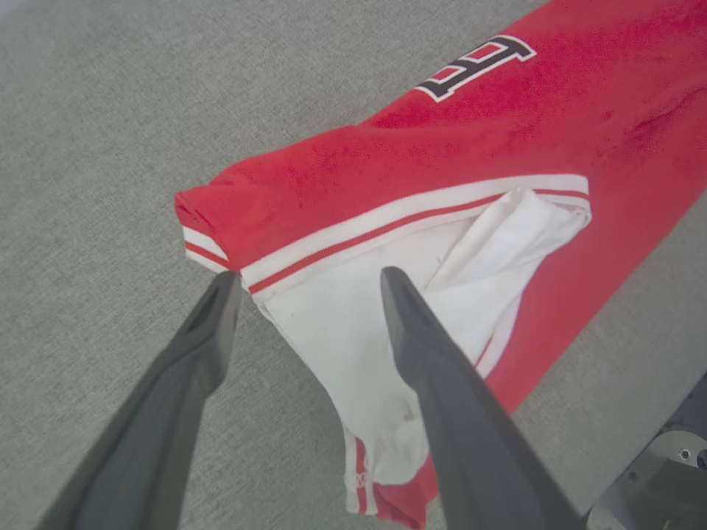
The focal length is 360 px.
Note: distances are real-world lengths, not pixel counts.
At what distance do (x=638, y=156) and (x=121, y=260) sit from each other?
0.967ft

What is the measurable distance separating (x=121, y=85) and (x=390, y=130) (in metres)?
0.173

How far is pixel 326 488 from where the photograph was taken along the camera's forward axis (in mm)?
172

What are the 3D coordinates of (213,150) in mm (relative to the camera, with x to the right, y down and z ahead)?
(-80, -66, 200)

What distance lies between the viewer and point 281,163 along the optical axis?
0.177 metres

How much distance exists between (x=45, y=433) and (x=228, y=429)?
0.302 feet

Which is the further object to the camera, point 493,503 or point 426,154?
point 426,154

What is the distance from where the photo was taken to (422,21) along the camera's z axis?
223mm

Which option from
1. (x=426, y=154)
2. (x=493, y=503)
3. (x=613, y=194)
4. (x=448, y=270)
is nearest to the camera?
(x=493, y=503)

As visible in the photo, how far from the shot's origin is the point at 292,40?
218mm

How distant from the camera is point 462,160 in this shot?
0.611 ft

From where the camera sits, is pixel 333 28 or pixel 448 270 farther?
pixel 333 28

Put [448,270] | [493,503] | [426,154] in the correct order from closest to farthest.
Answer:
[493,503], [448,270], [426,154]

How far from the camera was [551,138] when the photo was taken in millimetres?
203

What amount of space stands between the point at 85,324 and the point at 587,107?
30.2 cm

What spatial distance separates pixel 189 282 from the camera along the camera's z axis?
7.21 inches

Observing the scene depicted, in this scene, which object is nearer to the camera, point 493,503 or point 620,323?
point 493,503

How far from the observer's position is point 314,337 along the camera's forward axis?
159 mm

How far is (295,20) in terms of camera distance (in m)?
0.222

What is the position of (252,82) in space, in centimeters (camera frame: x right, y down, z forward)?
(-6.1, -11.1, 21.1)

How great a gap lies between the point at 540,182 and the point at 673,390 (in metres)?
0.139

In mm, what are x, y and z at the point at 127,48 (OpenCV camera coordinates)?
(-149, -144, 219)

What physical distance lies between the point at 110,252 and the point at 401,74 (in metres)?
0.195
